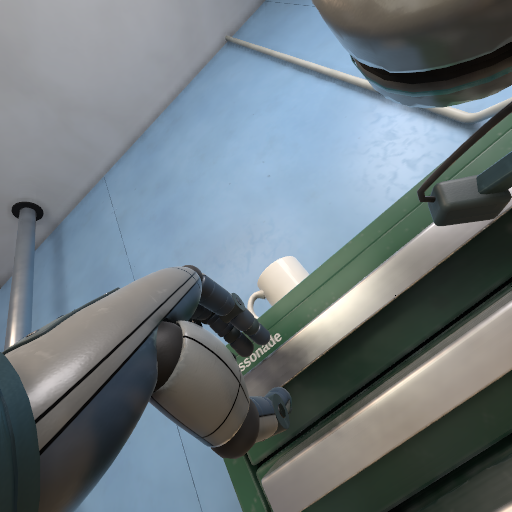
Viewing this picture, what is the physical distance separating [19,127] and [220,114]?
878mm

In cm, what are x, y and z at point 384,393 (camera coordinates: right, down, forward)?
(8.0, 8.6, 14.0)

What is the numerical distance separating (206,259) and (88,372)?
26.09 inches

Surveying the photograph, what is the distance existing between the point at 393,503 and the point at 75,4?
150.2cm

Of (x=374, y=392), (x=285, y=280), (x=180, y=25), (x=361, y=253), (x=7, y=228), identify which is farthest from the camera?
(x=7, y=228)

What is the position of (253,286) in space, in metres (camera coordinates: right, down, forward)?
(-0.007, 0.081, 0.595)

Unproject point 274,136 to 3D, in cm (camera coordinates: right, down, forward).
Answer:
(6.2, -40.1, 75.2)

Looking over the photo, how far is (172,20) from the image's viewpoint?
99.0cm

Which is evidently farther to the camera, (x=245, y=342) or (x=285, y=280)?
(x=285, y=280)

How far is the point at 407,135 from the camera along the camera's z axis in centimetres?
54.5

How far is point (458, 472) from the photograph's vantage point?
141mm

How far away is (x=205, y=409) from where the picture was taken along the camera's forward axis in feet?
0.247

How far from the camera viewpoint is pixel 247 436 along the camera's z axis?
0.086 m

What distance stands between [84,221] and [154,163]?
0.511 metres

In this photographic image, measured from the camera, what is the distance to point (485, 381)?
4.81 inches

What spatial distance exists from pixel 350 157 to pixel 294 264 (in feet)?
1.373

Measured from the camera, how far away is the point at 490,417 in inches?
5.48

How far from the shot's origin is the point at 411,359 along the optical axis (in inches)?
6.54

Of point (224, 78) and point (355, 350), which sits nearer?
point (355, 350)

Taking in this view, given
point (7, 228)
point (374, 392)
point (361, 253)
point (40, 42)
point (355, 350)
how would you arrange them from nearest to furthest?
point (374, 392) → point (355, 350) → point (361, 253) → point (40, 42) → point (7, 228)

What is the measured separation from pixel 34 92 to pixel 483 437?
1.537 meters

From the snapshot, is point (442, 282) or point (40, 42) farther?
point (40, 42)

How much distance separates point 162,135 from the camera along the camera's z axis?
111.2 centimetres
